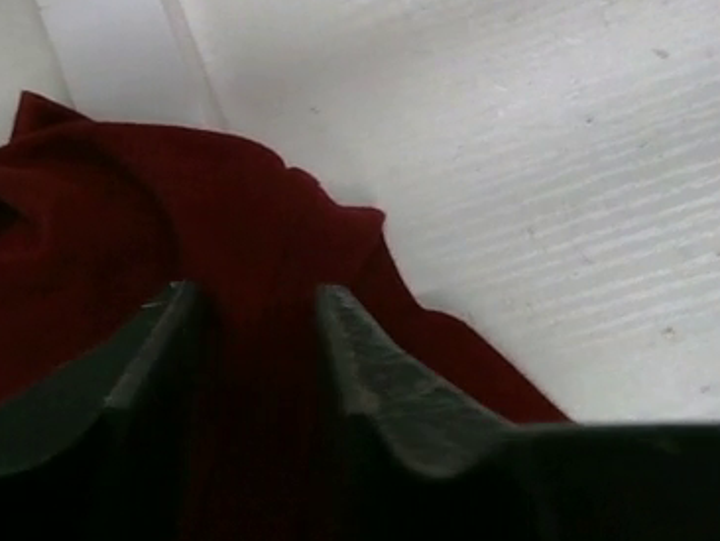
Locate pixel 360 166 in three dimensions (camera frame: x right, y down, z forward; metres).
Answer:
(0.000, -0.026, 0.189)

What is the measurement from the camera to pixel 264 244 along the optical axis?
16.2 centimetres

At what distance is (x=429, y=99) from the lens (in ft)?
0.61

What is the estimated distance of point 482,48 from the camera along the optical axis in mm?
182

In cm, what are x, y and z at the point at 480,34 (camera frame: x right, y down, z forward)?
(2.8, -5.6, 18.2)

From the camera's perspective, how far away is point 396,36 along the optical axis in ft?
0.60

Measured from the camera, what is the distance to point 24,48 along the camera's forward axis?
0.639ft

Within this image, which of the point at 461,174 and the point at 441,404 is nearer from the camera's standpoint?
the point at 441,404

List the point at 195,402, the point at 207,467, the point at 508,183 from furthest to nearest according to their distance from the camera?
1. the point at 508,183
2. the point at 207,467
3. the point at 195,402

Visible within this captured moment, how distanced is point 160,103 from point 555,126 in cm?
9.3

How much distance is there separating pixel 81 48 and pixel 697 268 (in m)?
0.15

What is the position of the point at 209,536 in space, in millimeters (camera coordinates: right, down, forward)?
(-33, 58, 171)

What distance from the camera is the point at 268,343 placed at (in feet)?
0.53

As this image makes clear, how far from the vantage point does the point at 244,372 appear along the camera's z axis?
162mm

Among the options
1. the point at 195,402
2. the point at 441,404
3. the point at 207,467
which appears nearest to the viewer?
the point at 441,404

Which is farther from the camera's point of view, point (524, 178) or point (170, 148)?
point (524, 178)

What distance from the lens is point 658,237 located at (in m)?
0.18

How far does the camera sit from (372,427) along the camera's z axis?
0.262 feet

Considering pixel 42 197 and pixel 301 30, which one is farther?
pixel 301 30

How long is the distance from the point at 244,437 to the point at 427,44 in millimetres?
100

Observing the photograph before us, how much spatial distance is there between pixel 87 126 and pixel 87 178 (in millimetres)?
12

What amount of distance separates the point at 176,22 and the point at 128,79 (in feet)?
0.06
